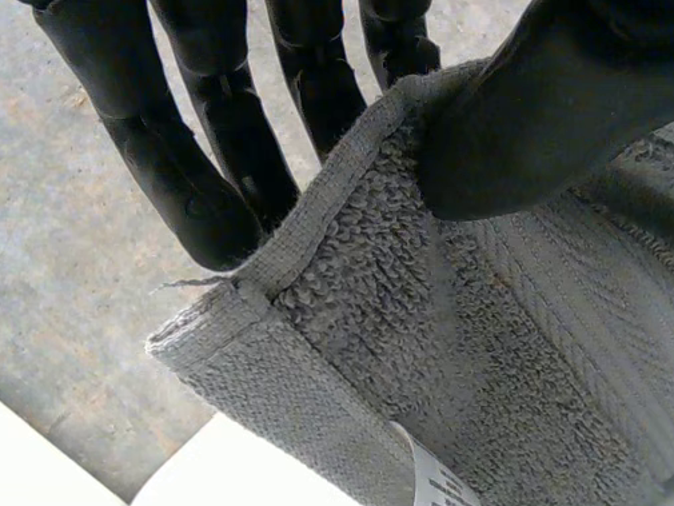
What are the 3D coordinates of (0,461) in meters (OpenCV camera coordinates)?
(-0.363, 0.226, 0.579)

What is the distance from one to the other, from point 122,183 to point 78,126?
0.272 ft

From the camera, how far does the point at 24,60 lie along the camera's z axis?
25.41 inches

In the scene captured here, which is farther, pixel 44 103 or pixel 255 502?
pixel 44 103

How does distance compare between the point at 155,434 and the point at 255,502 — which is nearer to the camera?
the point at 255,502

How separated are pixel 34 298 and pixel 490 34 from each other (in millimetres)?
710

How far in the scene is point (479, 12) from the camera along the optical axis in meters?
0.755

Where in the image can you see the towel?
(505,347)

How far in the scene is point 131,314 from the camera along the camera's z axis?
687mm

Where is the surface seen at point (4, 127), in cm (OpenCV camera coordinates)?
(-39.0, -14.7, 64.5)

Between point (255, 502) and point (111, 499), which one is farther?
point (111, 499)

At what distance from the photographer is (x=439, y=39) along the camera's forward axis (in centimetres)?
74.4

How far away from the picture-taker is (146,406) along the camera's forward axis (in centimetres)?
69.7

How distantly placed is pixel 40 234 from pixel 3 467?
0.267 meters

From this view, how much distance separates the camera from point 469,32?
754 mm

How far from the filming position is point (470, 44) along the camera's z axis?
755 mm

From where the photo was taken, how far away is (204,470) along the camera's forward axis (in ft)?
1.981

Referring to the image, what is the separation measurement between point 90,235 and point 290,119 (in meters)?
0.293
